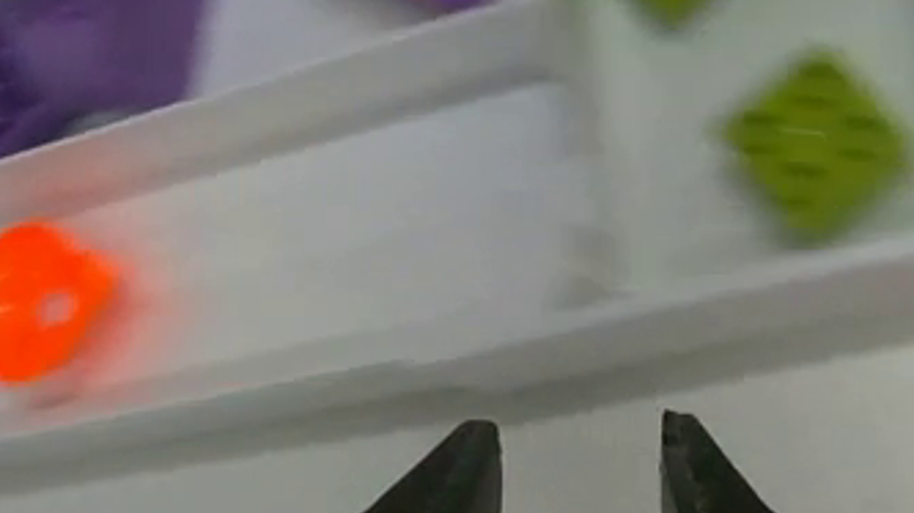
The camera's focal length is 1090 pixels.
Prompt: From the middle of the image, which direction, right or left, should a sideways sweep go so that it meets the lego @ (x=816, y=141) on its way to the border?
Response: Right

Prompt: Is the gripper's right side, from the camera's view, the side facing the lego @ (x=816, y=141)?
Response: Yes

